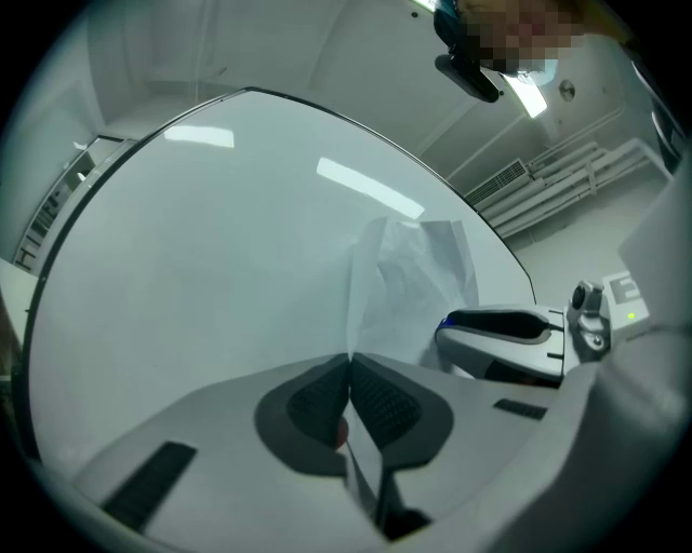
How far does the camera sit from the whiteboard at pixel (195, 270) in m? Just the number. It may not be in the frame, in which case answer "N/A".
0.087
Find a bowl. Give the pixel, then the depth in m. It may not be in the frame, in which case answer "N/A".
N/A
